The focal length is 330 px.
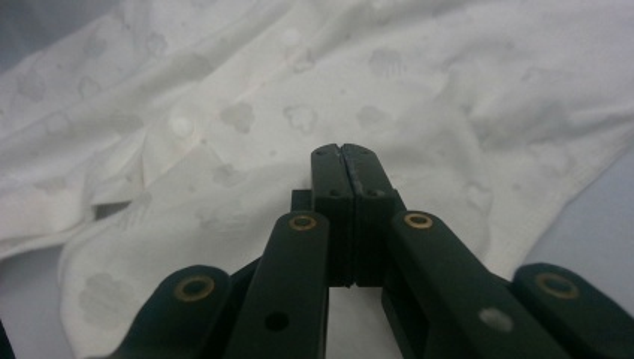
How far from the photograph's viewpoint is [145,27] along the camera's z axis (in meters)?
0.19

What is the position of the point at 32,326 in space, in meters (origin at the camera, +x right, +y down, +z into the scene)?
(-0.126, 0.066, 0.143)

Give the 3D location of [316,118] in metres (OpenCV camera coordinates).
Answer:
(0.000, -0.026, 0.139)

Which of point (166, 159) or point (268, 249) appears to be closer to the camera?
point (268, 249)

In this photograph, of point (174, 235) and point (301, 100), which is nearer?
point (174, 235)

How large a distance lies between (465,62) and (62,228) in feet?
0.65

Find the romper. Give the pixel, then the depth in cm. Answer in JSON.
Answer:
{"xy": [247, 112], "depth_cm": 14.6}

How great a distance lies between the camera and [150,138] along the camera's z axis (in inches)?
5.36

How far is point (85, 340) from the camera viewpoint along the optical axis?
3.93 inches

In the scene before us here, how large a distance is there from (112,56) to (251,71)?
98 millimetres

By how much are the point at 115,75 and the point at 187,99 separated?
7.5 cm

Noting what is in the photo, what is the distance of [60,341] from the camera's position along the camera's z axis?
0.14 m

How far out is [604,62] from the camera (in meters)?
0.13

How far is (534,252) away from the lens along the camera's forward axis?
113 millimetres

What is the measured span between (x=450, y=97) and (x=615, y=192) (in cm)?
6.6

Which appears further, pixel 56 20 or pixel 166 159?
pixel 56 20

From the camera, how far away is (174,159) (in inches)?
5.43

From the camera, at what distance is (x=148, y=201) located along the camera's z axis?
0.429 ft
